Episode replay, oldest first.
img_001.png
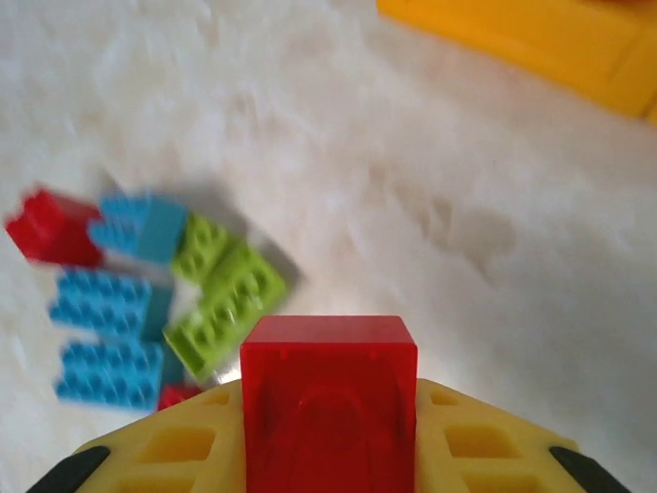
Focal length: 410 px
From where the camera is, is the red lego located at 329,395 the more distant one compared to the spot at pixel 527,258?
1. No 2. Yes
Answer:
1.
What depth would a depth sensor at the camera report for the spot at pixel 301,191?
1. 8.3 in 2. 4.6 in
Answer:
1.
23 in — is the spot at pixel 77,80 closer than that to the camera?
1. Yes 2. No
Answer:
1.
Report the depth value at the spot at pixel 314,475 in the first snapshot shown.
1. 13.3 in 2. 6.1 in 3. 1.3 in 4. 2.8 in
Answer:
4.
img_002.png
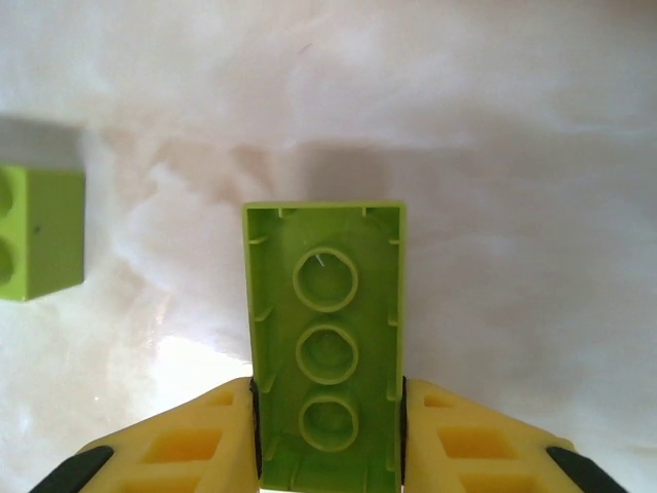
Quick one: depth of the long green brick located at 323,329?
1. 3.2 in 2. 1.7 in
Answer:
1.
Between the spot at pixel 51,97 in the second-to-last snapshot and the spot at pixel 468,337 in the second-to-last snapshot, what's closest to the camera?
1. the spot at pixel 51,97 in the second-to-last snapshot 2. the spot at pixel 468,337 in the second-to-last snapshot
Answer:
2.
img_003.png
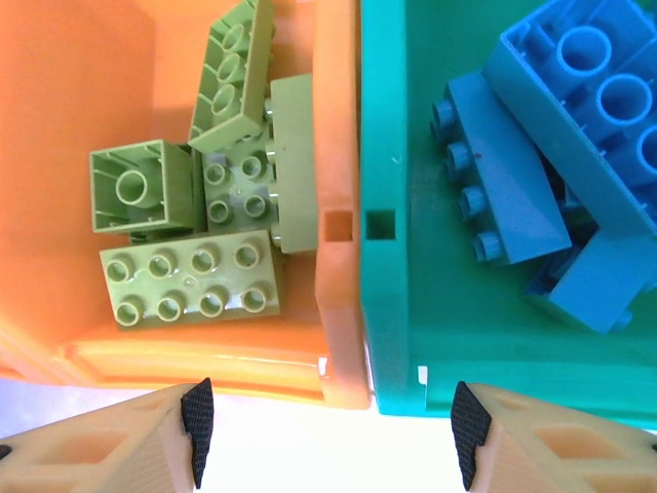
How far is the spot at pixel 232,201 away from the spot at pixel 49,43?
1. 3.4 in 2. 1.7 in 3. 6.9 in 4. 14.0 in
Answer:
1.
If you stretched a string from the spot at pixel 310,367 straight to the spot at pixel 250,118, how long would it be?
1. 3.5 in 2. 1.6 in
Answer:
1.
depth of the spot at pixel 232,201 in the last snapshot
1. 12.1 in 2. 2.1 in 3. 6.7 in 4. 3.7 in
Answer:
3.
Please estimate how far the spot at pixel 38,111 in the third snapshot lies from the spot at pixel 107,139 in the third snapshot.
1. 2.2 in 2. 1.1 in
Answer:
2.
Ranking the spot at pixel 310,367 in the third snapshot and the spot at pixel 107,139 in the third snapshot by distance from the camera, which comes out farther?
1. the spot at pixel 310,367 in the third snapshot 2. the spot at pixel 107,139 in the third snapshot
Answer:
2.
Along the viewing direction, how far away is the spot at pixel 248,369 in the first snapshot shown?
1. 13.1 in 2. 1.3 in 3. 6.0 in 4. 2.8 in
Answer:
4.
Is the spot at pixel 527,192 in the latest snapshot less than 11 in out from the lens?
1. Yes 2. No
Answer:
1.
